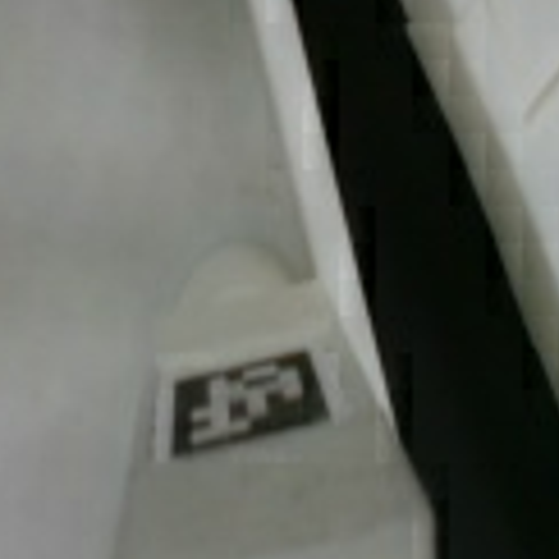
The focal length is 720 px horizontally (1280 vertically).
The scene depth at the surface at (263, 153) is 15.4 cm.
Seen from the camera, the surface at (538, 414) lies at a depth of 16.8 cm.
The camera is separated from the surface at (130, 368) by 15.6 cm.
Measured point to point, the surface at (263, 153) and the surface at (126, 52) are 3.1 cm apart.
The surface at (126, 52) is at a depth of 14.9 cm.
